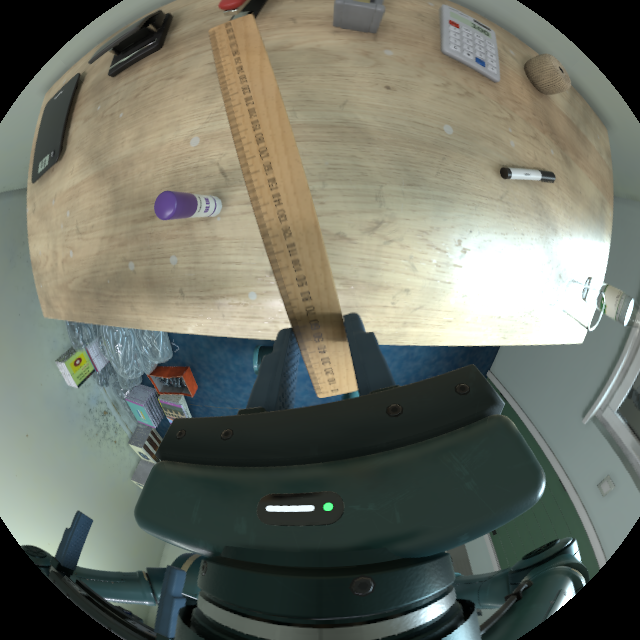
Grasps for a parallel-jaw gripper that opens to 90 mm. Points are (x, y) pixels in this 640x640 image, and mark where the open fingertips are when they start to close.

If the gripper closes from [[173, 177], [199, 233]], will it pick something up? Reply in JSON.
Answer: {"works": true}

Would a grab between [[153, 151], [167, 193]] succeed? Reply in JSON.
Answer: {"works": false, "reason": "misses"}

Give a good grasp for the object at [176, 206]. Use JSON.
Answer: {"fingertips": [[182, 230], [187, 180]]}

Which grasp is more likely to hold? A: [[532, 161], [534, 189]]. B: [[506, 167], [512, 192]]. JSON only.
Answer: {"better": "A", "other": "off_balance"}

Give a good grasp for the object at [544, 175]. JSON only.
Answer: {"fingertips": [[525, 162], [530, 187]]}

